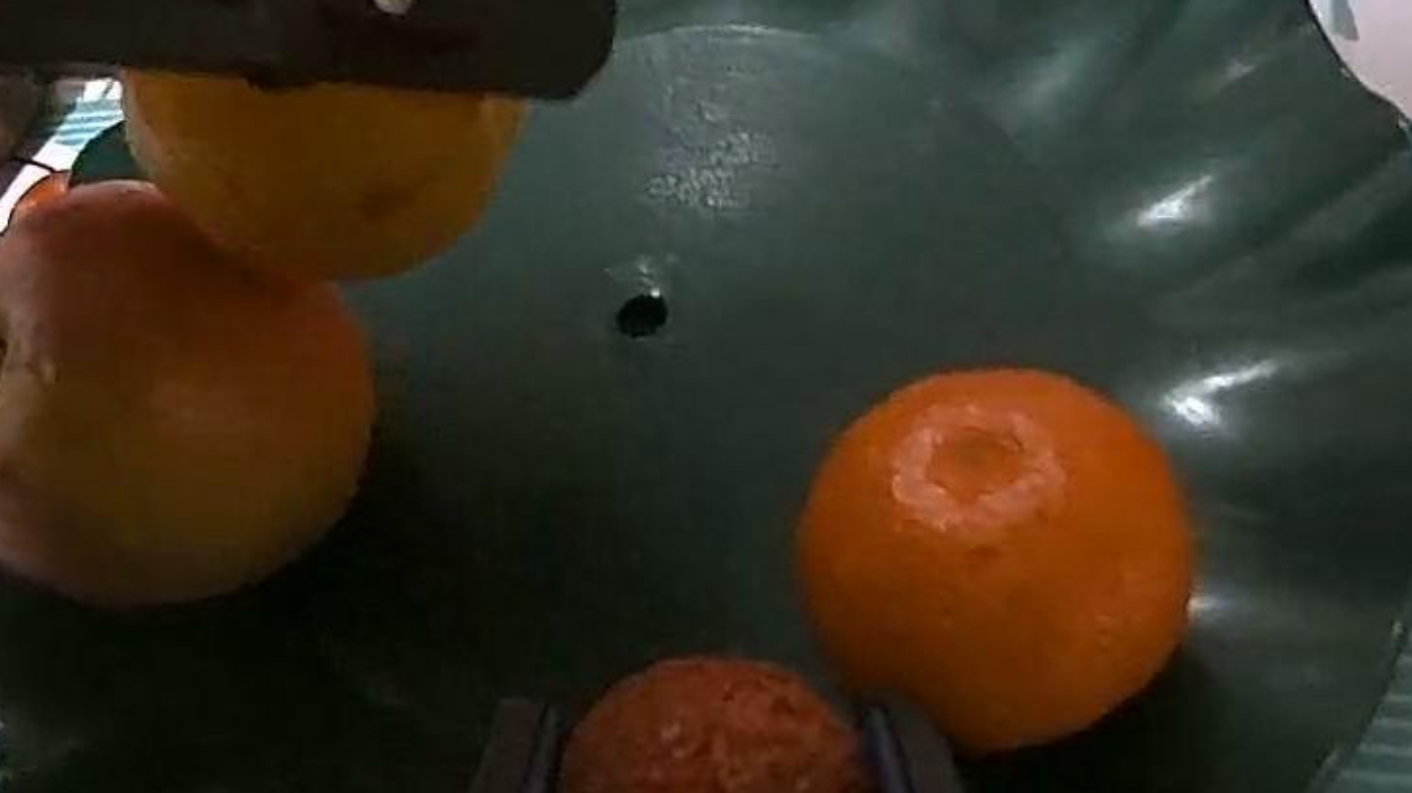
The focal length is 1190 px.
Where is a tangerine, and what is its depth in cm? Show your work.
Location: (992, 547)
Opposite edges: (835, 662), (1157, 448)
Apparent span = sqrt((1157 - 835)^2 + (662 - 448)^2) = 387 px
True span: about 4.3 cm
Depth = focal length * true span / apparent span = 1190 * 4.3 / 387 = 13.2 cm
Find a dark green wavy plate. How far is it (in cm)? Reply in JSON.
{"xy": [926, 100], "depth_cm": 19.8}
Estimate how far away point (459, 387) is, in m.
0.190
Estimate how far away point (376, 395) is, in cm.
19.5
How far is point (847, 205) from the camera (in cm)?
19.0
